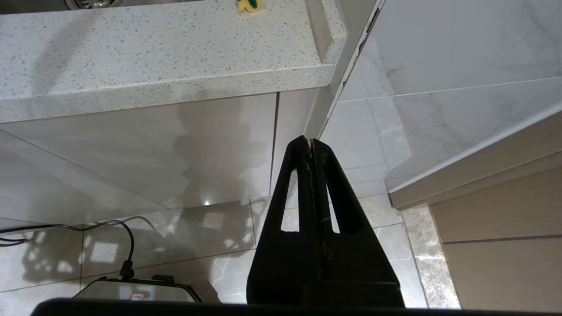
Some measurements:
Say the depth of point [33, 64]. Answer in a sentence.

That's 26.1 cm.

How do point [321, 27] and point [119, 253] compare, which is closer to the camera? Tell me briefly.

Going with point [321, 27].

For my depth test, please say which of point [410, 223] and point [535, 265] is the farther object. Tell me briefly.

Point [410, 223].

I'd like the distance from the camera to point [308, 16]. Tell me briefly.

Close to 29.2 cm.

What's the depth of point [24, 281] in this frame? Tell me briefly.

Maybe 88.1 cm.

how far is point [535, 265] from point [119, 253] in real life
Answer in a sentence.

I get 116.1 cm.

